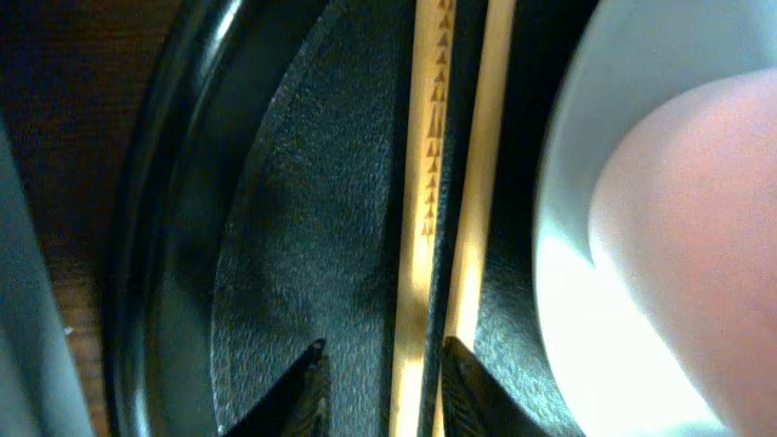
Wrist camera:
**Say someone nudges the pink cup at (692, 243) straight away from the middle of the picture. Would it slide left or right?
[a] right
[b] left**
a

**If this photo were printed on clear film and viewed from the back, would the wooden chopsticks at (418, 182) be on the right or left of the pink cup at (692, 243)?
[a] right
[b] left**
a

